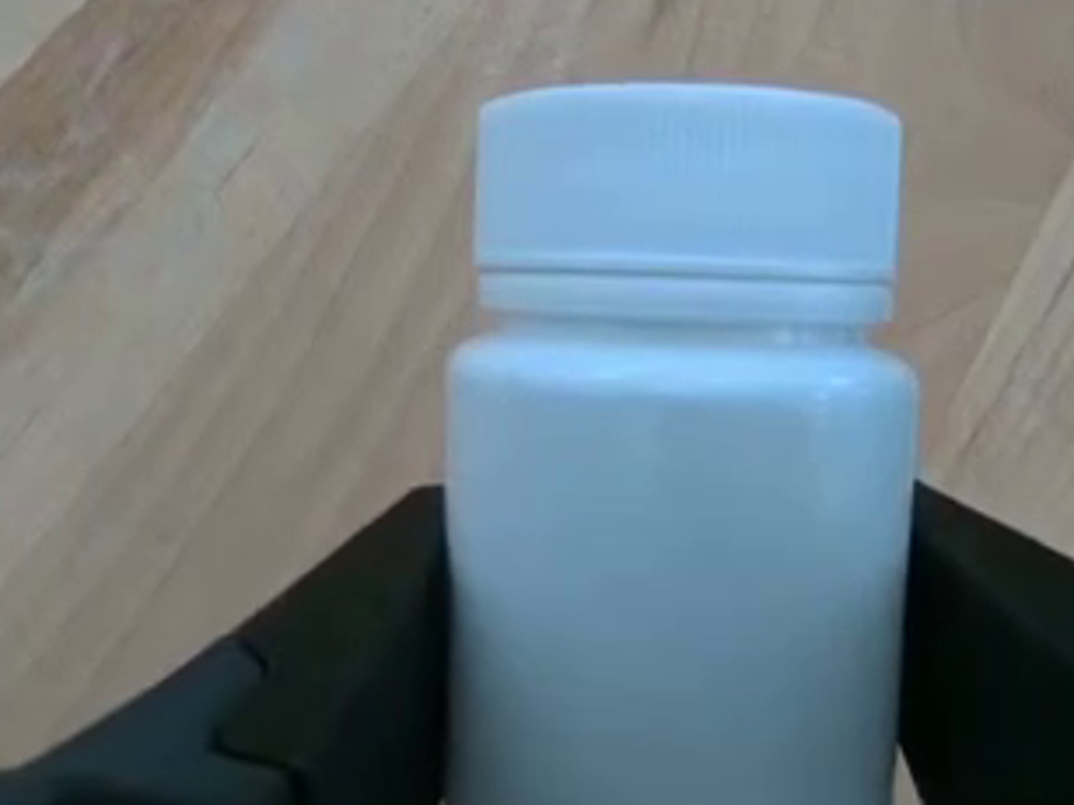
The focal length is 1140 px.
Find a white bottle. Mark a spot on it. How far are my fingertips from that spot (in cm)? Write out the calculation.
Where the fingertips would meet: at (649, 517), depth ≈ 11.0 cm
White bottle: at (680, 400), depth ≈ 7.9 cm
Ahead = object depth - fingertip depth = 7.9 - 11.0 = -3.1 cm
Right of the fingertips ≈ -0.1 cm
Down from the fingertips ≈ -1.3 cm
Straight-line distance = sqrt(ahead^2 + right^2 + down^2) = sqrt((-3.1)^2 + (-0.1)^2 + (-1.3)^2) = 3.4 cm
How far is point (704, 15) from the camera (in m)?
0.183
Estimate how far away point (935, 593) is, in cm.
8.7
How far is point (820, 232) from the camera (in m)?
0.081
